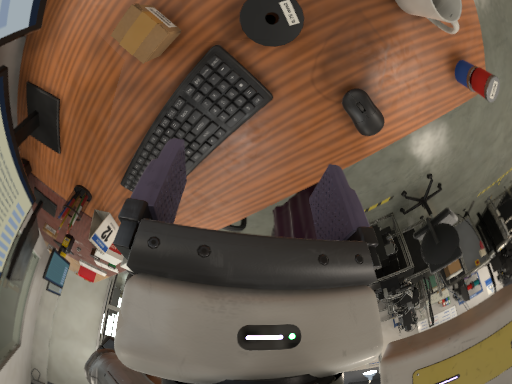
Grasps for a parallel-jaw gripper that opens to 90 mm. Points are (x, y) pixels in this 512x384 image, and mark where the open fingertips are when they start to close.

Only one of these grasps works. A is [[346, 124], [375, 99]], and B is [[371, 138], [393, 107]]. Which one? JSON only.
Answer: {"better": "A", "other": "slips"}

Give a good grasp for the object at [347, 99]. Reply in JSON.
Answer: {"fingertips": [[345, 122], [376, 99]]}

